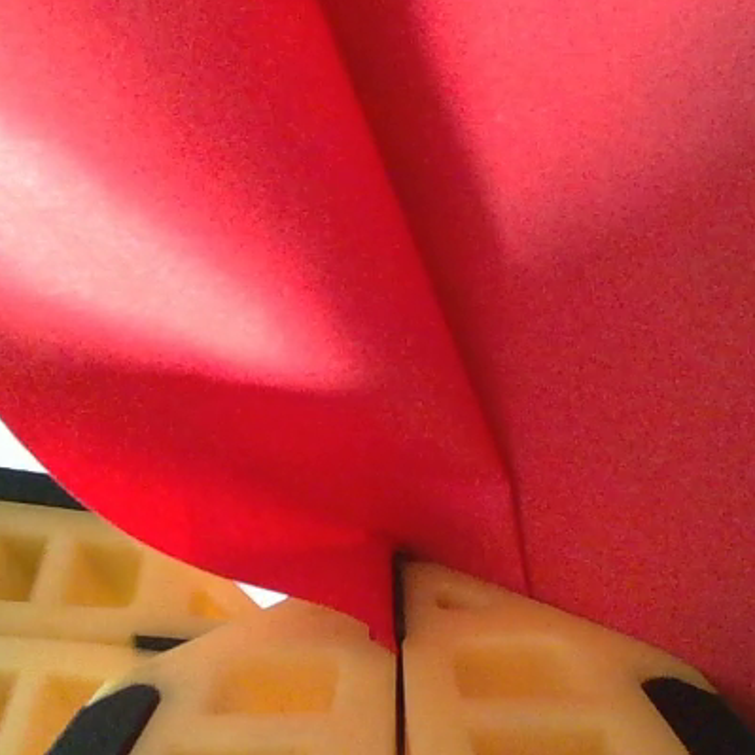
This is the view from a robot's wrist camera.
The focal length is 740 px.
> Please say if the red sheet at (235, 381) is on the left or right of the tool.
Left for the red sheet at (235, 381).
> please estimate depth for the red sheet at (235, 381)
Report lengths in inches.
The camera is 3 inches from the red sheet at (235, 381).
